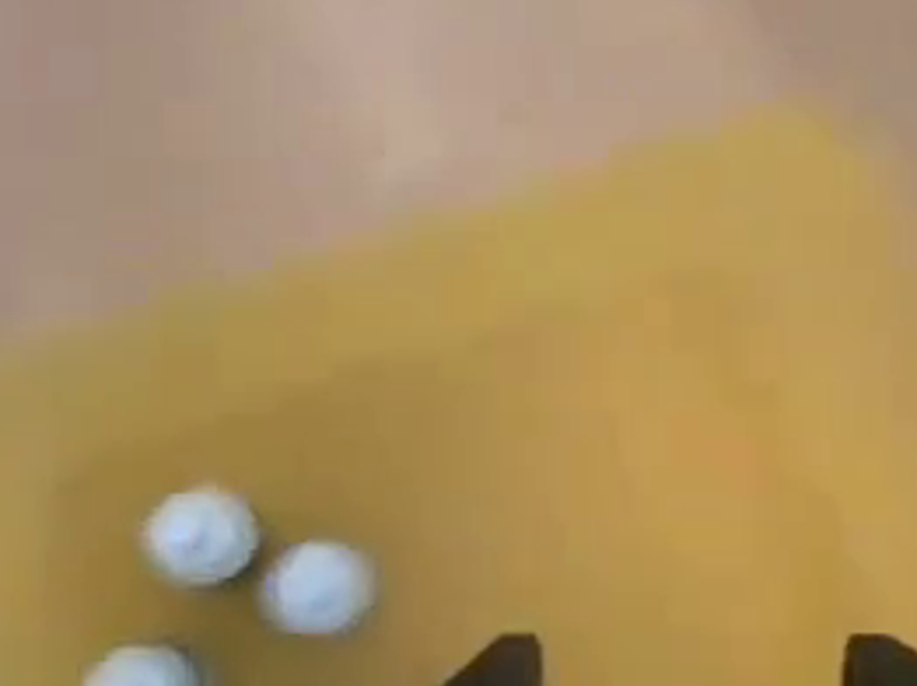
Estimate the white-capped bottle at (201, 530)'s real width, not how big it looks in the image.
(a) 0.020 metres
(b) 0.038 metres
a
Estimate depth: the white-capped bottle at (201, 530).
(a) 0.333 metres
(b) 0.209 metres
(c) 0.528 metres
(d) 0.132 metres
b
